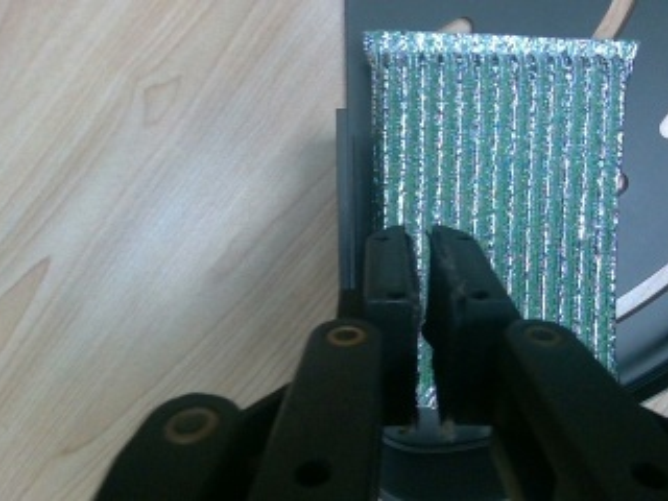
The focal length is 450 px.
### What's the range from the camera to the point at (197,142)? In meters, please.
around 0.173 meters

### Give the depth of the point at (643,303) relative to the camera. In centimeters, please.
around 16.0 centimeters

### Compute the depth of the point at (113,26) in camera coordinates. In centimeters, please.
around 17.4 centimeters

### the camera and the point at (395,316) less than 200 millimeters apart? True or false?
true

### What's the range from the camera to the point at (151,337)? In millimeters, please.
around 179 millimeters

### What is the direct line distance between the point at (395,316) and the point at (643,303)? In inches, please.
around 5.3 inches

